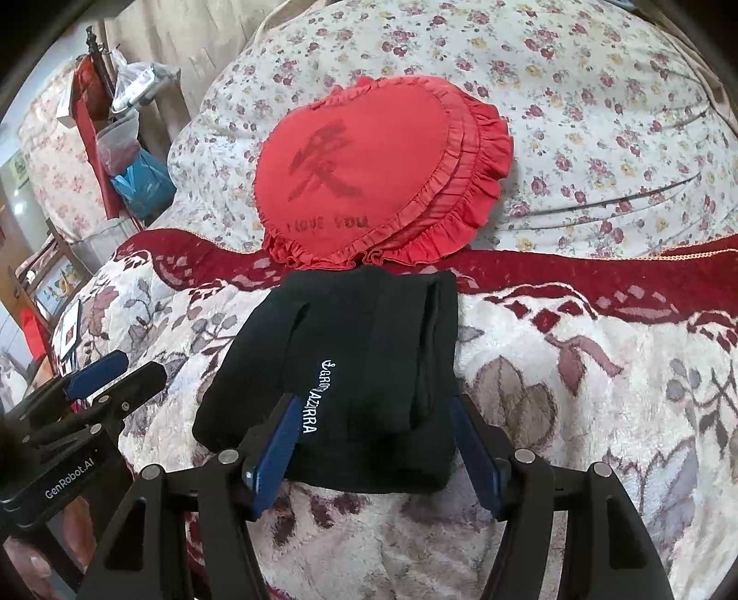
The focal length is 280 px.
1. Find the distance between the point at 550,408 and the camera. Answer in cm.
17.1 cm.
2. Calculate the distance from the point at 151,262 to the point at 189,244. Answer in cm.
9.7 cm.
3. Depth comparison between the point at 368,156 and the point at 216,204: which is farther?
The point at 216,204.
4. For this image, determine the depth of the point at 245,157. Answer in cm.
54.0 cm.
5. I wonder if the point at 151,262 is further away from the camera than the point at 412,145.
Yep.
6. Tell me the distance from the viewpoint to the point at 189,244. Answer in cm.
51.4 cm.
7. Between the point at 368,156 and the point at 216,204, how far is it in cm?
48.6 cm.
